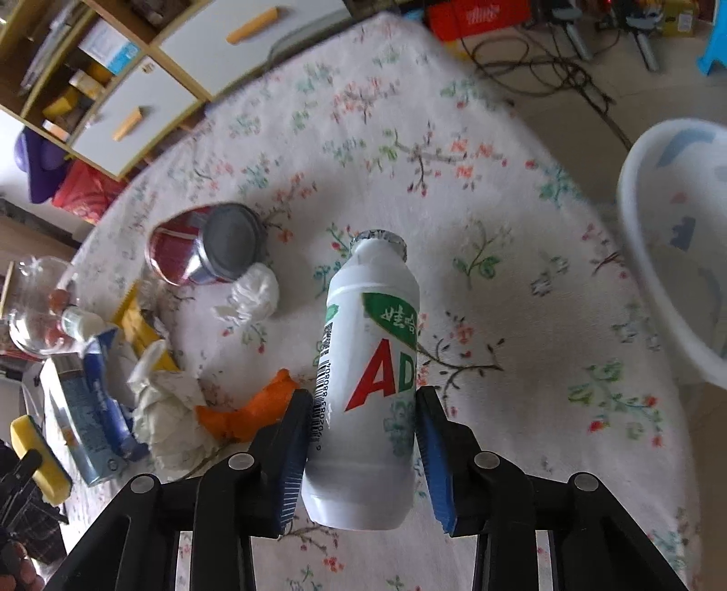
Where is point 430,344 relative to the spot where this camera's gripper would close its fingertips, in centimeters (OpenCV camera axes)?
(3.4, -1.8, 2.3)

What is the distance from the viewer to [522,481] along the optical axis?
62 mm

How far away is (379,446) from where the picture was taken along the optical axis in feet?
0.304

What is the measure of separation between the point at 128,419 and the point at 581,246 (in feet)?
1.092

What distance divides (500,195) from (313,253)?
0.398ft

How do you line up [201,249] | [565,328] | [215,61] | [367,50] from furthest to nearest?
[215,61] > [367,50] > [201,249] > [565,328]

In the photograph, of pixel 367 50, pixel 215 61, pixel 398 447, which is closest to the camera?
pixel 398 447

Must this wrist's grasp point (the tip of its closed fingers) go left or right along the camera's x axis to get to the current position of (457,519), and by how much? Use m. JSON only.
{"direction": "right", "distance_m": 0.022}

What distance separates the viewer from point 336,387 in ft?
0.337

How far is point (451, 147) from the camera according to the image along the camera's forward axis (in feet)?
0.588

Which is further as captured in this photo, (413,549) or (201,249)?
(201,249)

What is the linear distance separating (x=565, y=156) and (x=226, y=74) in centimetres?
74.3

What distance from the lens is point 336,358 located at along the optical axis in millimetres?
107

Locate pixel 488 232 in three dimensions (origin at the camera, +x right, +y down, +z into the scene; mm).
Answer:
(69, -40, 155)

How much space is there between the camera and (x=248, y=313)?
189mm

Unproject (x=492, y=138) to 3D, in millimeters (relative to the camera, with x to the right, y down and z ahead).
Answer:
(86, -109, 169)

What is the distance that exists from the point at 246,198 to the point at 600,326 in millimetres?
274

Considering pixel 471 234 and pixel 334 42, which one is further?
pixel 334 42

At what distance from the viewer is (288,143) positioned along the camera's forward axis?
9.87 inches

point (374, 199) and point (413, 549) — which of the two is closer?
point (413, 549)

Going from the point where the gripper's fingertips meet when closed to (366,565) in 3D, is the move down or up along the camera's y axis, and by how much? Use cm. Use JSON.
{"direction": "down", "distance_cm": 10.3}

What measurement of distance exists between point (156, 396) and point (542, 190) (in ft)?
0.864

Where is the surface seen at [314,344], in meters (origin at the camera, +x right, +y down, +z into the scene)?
(-0.027, 0.022, 0.180)

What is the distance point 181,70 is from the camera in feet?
1.560

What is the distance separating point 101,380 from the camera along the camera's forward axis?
0.203 metres

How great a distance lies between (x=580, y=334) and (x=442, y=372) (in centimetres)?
7.2

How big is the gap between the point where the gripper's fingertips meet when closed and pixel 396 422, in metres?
0.033
